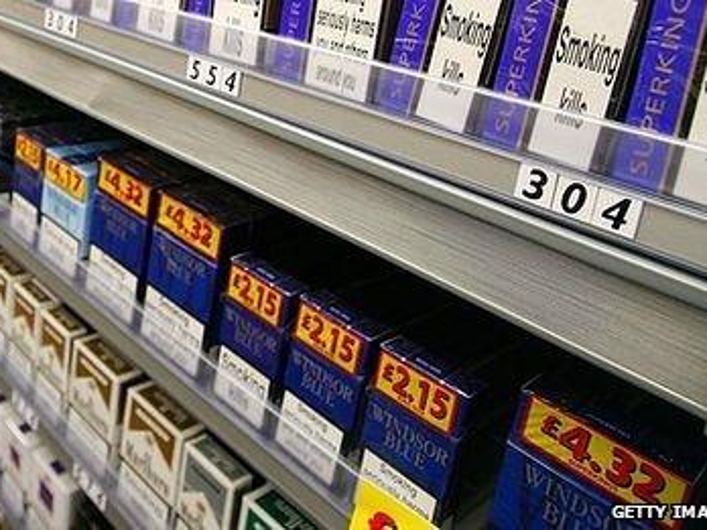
How far from the camera would you say the price label at pixel 600,457 is? Report lengths in inches. Leave out the unit.
Answer: 13.5
the depth at the blue cigarette pack at pixel 596,455? Report lengths in inches. Leave out the unit.
Answer: 13.6
